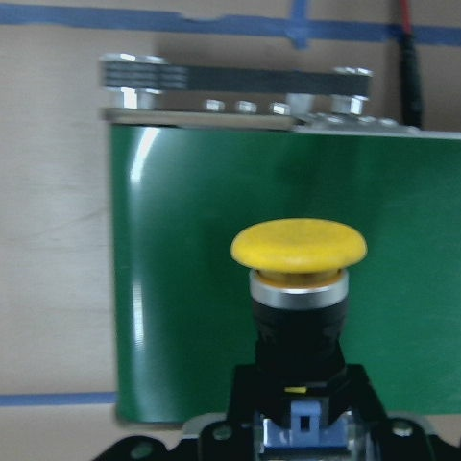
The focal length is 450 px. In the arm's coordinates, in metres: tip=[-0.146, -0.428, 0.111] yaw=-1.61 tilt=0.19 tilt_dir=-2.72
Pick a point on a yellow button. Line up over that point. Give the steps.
Yellow button: at (300, 245)
Spot straight below the gripper: (297, 391)
Offset right in the image ~ -0.001 m
Offset up in the image ~ 0.059 m
Image right, in the arm's axes = (cos(yaw), sin(yaw)) = (cos(-1.61), sin(-1.61)) = (-0.039, -0.999)
Image up, in the arm's axes = (-sin(yaw), cos(yaw)) = (0.999, -0.039)
Move = offset right * image right + offset up * image up = -0.001 * (-0.039, -0.999) + 0.059 * (0.999, -0.039) = (0.059, -0.001) m
Goal = tip + move = (-0.146, -0.428) + (0.059, -0.001) = (-0.087, -0.429) m
Distance to move = sqrt(0.059**2 + (-0.001)**2) = 0.059 m
Lined up to begin with (within 0.02 m)? 0.059 >= 0.02, so no
